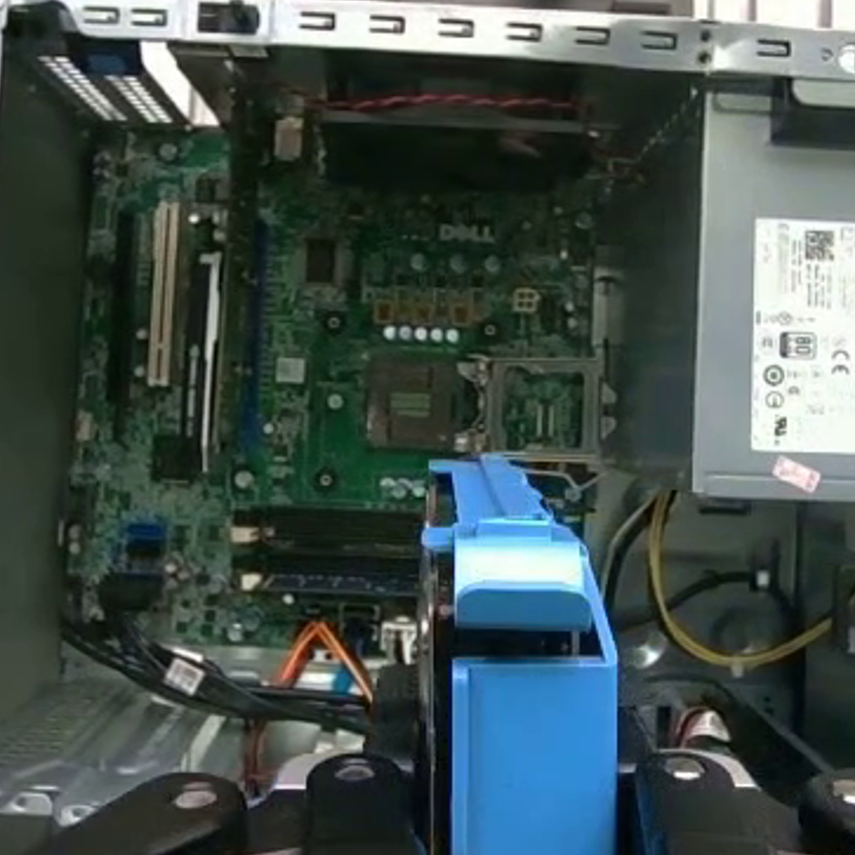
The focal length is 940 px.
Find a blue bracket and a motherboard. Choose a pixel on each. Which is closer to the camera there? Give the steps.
Blue bracket: pixel (533, 710), depth ≈ 11.6 cm
Motherboard: pixel (297, 337), depth ≈ 44.5 cm
Compare the depths: 11.6 < 44.5
Answer: blue bracket
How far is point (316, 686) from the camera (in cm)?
39.7
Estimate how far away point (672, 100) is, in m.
0.331
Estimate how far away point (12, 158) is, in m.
0.343
